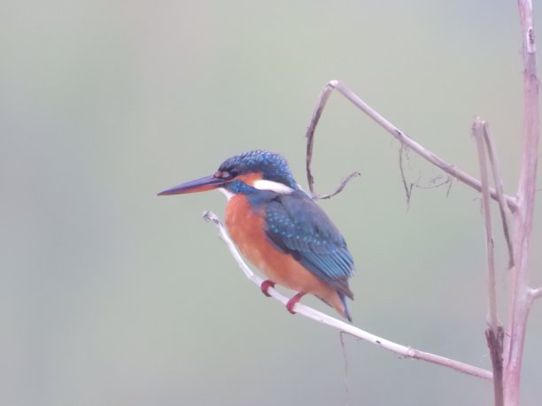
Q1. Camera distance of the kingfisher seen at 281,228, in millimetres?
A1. That's 846 millimetres.

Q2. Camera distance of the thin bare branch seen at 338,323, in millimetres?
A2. That's 635 millimetres.

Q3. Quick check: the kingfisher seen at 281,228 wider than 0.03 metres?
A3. Yes

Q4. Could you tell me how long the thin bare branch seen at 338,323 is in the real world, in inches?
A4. Somewhere around 6 inches.

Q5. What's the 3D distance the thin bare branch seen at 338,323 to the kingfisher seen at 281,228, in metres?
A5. It's about 0.22 metres.

